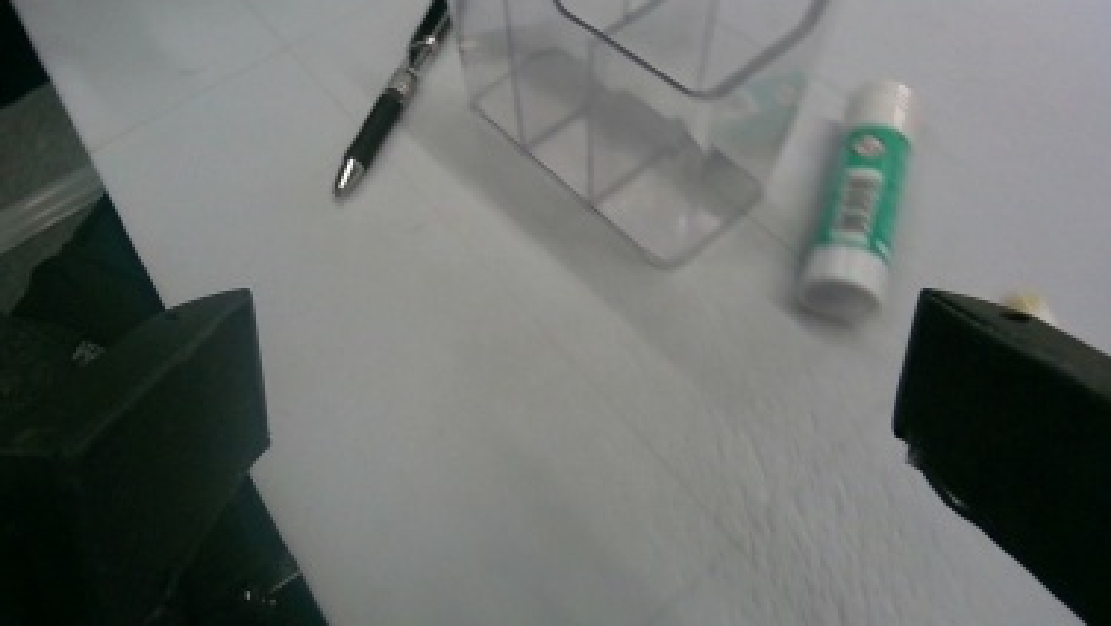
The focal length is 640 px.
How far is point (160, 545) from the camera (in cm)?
6.5
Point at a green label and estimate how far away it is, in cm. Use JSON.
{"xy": [859, 213], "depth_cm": 21.5}
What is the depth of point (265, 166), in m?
0.286
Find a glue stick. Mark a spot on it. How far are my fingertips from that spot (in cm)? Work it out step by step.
Where the fingertips would meet: at (569, 309), depth: about 11.2 cm
Glue stick: at (842, 283), depth: about 20.4 cm
Forward = object depth - fingertip depth = 20.4 - 11.2 = 9.2 cm
Right of the fingertips: about 9.5 cm
Down from the fingertips: about -0.3 cm
Straight-line distance = sqrt(forward^2 + right^2 + down^2) = sqrt(9.2^2 + 9.5^2 + (-0.3)^2) = 13.2 cm
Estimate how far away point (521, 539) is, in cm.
19.6
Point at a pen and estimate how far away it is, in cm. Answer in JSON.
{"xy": [427, 39], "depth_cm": 30.9}
